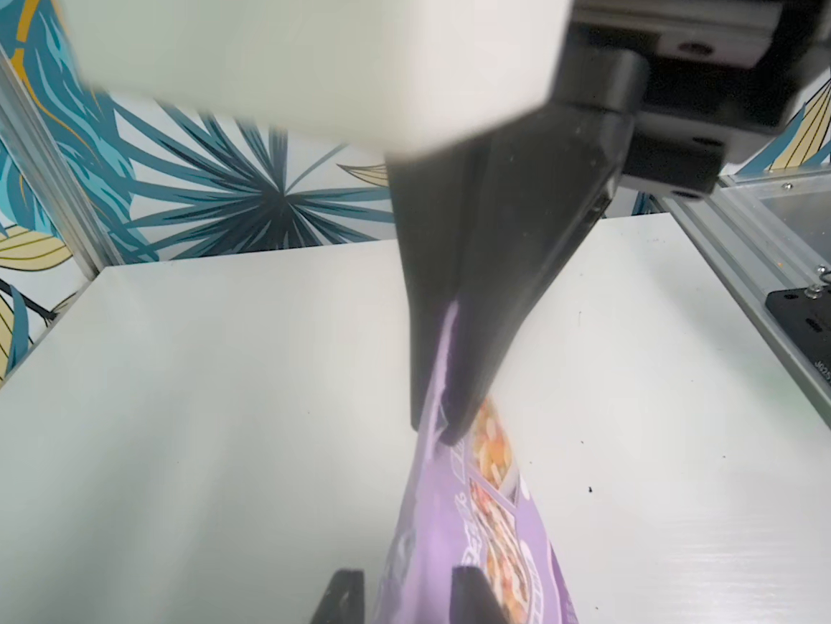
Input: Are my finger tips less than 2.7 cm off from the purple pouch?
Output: yes
